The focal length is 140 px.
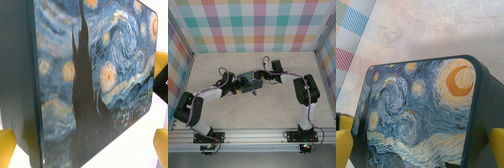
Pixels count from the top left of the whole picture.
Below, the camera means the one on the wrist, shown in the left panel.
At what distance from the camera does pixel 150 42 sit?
0.162m

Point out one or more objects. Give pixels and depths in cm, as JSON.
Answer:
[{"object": "Starry Night tin", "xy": [89, 80], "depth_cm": 9.0}]

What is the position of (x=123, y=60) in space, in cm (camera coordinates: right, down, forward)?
(3.4, -2.1, 12.0)

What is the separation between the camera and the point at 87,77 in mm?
89

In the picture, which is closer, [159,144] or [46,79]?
[46,79]

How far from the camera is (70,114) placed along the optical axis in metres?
0.082

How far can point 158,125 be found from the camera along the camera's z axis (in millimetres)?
540

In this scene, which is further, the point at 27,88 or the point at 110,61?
the point at 110,61

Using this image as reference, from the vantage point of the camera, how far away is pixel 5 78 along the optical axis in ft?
0.322

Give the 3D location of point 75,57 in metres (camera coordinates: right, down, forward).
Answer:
(-0.005, -0.015, 0.079)

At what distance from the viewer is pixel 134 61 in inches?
5.37

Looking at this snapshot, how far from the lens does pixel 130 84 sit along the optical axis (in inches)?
5.34

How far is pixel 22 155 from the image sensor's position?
0.463 ft

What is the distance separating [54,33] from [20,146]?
0.268ft

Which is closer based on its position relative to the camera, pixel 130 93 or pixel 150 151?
pixel 130 93

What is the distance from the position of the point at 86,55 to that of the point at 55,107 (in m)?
0.037

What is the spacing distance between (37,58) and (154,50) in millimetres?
164

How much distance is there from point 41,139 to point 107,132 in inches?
2.46
